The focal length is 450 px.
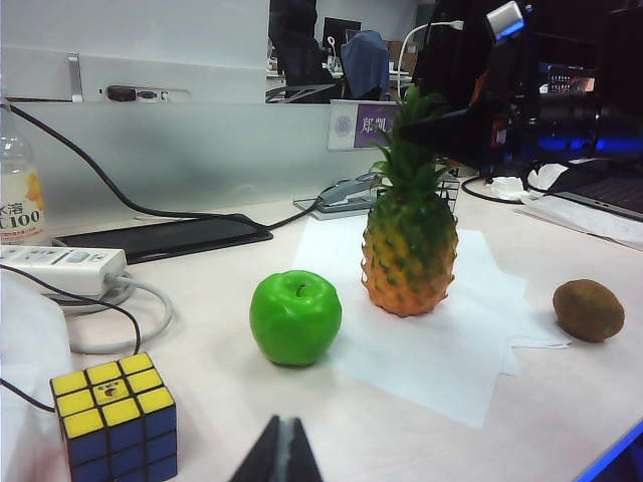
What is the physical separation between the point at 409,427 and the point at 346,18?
6.099 m

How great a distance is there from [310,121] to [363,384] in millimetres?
525

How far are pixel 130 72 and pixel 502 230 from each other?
0.664 metres

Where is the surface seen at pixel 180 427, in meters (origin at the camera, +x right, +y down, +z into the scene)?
(-0.106, 0.131, 0.325)

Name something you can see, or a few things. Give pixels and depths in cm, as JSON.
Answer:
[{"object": "apple", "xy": [295, 315], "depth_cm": 36.2}]

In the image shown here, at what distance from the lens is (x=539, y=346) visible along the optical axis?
455 mm

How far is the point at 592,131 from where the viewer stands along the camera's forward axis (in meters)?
0.366

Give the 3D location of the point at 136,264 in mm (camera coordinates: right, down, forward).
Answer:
(-231, 27, 545)

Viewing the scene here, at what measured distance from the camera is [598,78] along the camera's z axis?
0.369m

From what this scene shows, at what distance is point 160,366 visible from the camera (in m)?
0.382

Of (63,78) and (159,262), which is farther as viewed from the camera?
(63,78)

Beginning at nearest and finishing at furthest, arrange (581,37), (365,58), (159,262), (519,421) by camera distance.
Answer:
1. (519,421)
2. (159,262)
3. (581,37)
4. (365,58)

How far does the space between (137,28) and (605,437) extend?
2.652 ft

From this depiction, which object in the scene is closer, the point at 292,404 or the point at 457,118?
the point at 292,404

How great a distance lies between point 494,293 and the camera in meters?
0.550

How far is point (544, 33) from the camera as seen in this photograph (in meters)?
1.280

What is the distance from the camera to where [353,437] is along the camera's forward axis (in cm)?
32.9

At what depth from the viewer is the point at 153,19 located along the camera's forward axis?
736 mm
